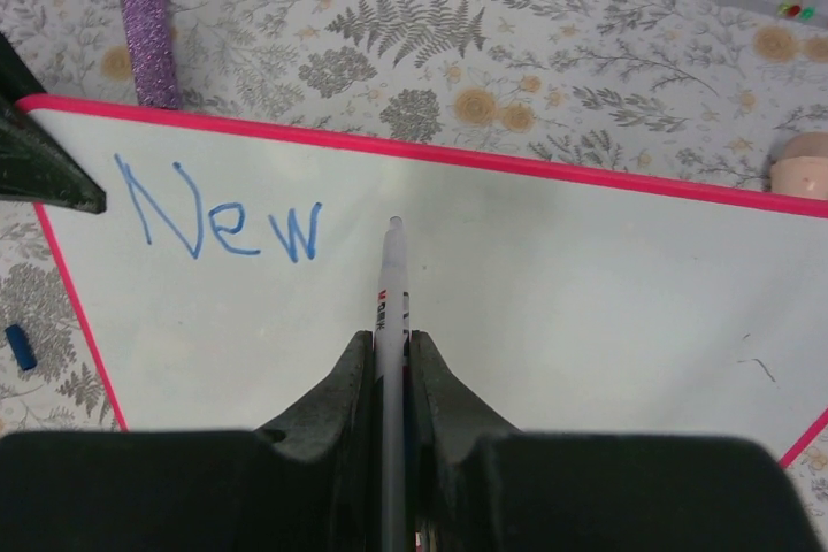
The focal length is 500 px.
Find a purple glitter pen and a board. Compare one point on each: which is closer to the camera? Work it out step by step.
Purple glitter pen: pixel (151, 62), depth ≈ 45.6 cm
Board: pixel (638, 304), depth ≈ 23.0 cm
Comparison: 23.0 < 45.6
Answer: board
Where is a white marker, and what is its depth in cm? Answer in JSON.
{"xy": [391, 330], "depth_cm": 13.1}
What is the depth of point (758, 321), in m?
0.225
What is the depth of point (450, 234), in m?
0.224
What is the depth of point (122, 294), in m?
0.278
